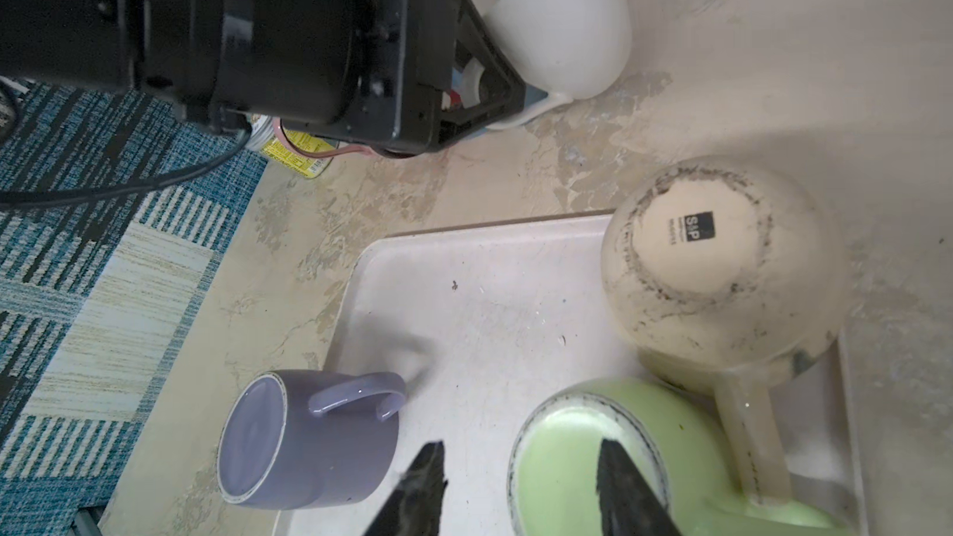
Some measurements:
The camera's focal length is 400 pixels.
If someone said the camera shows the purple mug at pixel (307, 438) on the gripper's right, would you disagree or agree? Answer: disagree
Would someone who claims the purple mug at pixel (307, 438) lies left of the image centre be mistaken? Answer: no
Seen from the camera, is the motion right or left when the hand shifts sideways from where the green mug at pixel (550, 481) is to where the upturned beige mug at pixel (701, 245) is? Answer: right
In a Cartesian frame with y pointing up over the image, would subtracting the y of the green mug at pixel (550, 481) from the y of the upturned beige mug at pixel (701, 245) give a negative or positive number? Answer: positive
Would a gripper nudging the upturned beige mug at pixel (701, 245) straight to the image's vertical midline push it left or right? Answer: left
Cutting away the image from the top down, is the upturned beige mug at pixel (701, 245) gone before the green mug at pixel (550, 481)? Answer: yes
